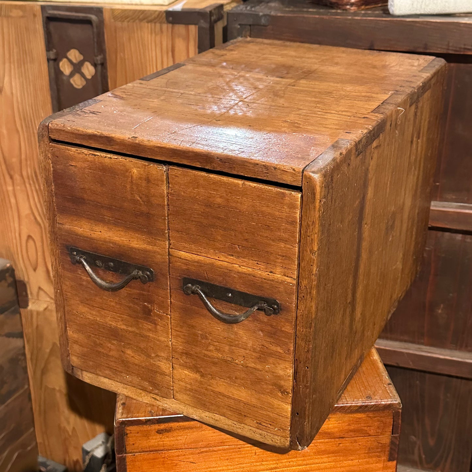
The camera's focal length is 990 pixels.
Operator: Would you say the drawer front panel near column 125, row 235 is wider than 30 cm? Answer yes or no.
Robot: No.
Operator: Tell me how long the drawer front panel near column 125, row 235 is, end to end. (in cm) No need to be exact. Just the number.
Robot: 25
